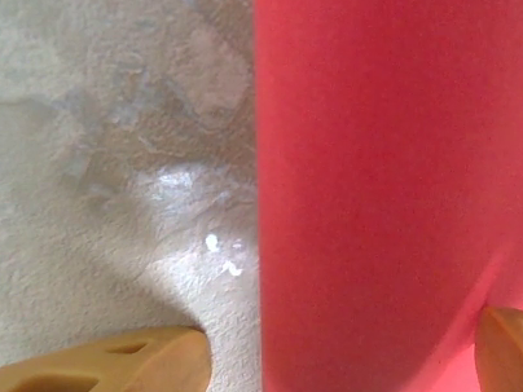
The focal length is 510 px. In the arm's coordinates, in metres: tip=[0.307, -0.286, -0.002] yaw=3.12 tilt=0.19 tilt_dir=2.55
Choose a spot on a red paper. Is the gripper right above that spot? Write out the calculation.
Red paper: at (473, 75)
Going straight down, the gripper lands at: (329, 332)
Error right in the image ≈ 0.019 m
Error up in the image ≈ 0.051 m
Image right, in the arm's axes = (cos(yaw), sin(yaw)) = (cos(3.12), sin(3.12)) = (-1.000, 0.022)
Image up, in the arm's axes = (-sin(yaw), cos(yaw)) = (-0.022, -1.000)
Move = error right × image right + error up × image up = 0.019 × (-1.000, 0.022) + 0.051 × (-0.022, -1.000) = (-0.020, -0.051) m
New position = tip + move = (0.307, -0.286) + (-0.020, -0.051) = (0.287, -0.337) m
Distance to move = √((-0.020)² + (-0.051)²) = 0.055 m
Lined up (within 0.02 m)? 0.055 ≥ 0.02, so no
